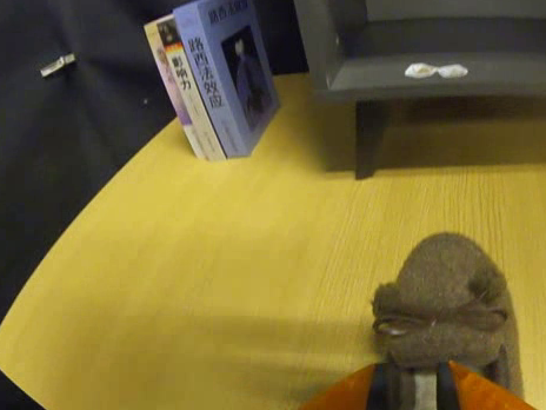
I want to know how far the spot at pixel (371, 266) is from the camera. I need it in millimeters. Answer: 301 mm
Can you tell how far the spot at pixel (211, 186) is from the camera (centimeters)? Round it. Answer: 47 cm
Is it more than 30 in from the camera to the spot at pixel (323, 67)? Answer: no
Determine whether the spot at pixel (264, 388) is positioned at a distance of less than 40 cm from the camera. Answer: yes
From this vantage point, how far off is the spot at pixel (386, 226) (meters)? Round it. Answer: 0.33 m
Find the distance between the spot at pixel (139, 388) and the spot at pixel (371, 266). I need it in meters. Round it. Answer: 0.24 m
